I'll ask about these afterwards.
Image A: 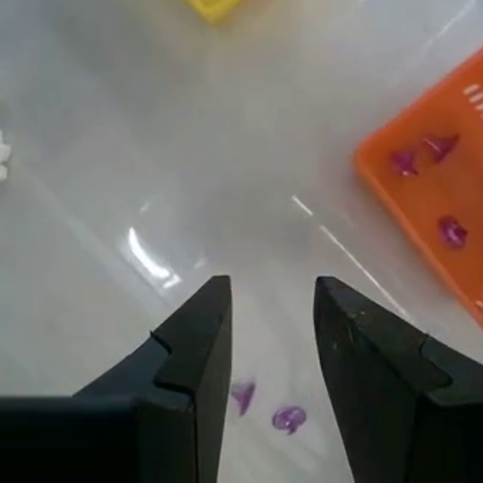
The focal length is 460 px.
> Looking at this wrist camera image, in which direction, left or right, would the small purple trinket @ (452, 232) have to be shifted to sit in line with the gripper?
left
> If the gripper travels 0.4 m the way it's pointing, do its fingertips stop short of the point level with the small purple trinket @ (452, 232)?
no
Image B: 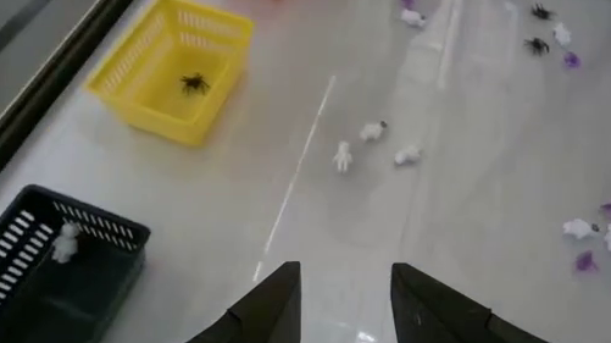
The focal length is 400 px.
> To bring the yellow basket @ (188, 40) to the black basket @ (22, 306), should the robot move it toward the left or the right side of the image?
left
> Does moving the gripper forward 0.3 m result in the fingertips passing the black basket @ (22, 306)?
yes
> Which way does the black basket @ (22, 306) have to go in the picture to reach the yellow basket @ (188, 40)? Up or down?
up
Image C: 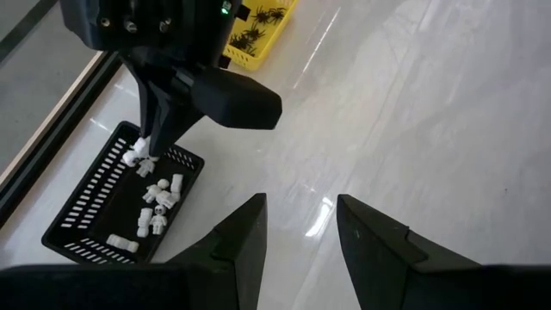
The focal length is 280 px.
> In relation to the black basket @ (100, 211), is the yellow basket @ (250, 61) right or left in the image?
right
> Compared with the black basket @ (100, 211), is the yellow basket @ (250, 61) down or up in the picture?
up
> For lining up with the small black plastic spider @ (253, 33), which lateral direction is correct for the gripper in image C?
left
